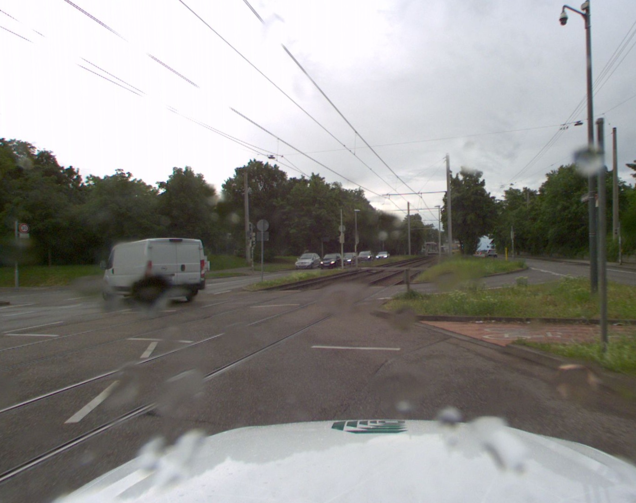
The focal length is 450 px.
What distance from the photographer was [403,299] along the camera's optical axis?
12.3m

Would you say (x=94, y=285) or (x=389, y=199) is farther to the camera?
(x=389, y=199)

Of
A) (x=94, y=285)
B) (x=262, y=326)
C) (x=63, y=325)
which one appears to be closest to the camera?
(x=262, y=326)

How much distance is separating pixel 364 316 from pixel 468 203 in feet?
141

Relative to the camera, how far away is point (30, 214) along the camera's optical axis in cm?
3929

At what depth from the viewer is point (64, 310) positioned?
16.1 meters

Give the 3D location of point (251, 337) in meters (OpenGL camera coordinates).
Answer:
(-1.22, -1.62, -8.68)

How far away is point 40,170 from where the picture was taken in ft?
147

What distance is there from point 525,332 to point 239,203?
52973 mm

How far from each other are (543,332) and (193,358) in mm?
5786

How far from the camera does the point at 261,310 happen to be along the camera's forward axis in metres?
12.9

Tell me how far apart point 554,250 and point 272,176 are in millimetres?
42409

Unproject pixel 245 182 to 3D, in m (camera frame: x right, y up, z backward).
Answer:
(-7.75, 7.51, -50.57)

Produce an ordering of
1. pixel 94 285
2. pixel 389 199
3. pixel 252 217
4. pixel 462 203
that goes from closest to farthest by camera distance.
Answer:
1. pixel 94 285
2. pixel 389 199
3. pixel 462 203
4. pixel 252 217

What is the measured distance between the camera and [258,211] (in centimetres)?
5667

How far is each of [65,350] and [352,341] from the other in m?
5.01

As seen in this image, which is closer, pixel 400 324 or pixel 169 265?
pixel 400 324

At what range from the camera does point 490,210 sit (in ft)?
160

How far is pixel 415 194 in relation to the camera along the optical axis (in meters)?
44.6

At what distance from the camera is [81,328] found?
11.1 metres

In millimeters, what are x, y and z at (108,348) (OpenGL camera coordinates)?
(-3610, -1676, -8291)

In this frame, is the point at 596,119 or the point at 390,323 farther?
the point at 390,323

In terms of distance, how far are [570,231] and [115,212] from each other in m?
45.9
